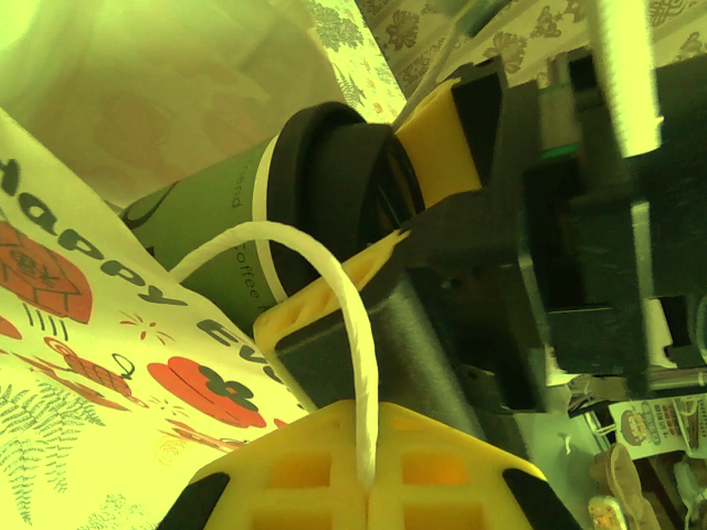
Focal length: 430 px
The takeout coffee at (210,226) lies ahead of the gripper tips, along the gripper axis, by 2.1 in.
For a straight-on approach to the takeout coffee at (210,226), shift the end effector 1.8 in left and 1.0 in up.
